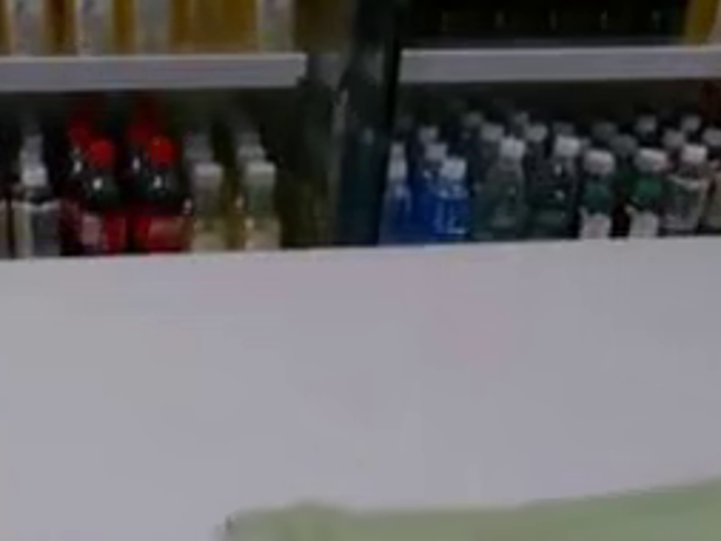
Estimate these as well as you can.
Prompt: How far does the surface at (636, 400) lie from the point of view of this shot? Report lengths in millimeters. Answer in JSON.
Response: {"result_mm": 409}

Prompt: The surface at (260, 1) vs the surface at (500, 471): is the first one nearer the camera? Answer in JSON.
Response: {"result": false}

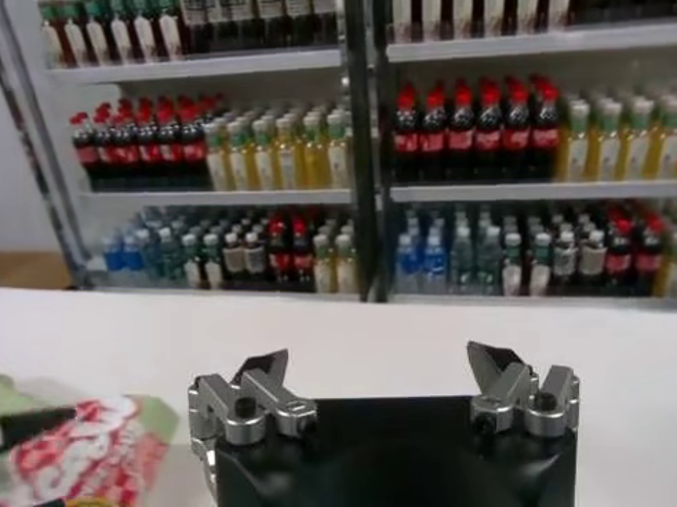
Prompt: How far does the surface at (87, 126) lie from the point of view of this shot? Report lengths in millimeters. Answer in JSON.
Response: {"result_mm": 1426}

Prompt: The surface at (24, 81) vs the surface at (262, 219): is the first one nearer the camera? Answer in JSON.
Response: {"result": false}

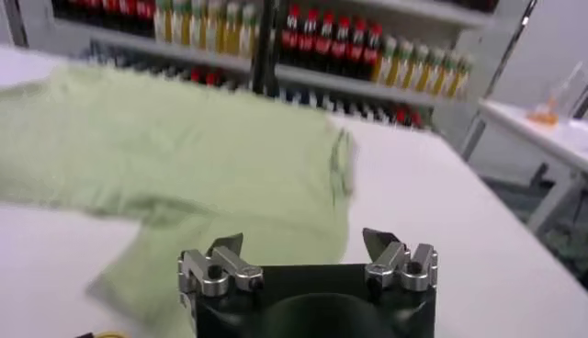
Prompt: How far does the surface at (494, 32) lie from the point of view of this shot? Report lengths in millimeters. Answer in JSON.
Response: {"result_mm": 1345}

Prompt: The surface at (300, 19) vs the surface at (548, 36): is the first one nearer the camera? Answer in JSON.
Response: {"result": true}

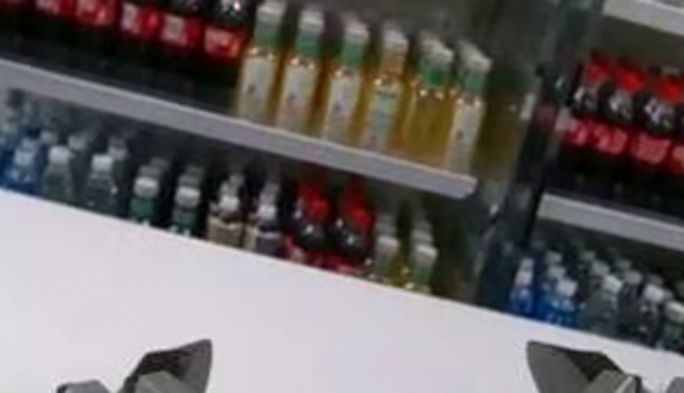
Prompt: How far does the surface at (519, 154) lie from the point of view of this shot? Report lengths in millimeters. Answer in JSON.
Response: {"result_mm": 1232}

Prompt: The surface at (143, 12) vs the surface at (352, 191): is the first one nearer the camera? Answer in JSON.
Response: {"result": true}

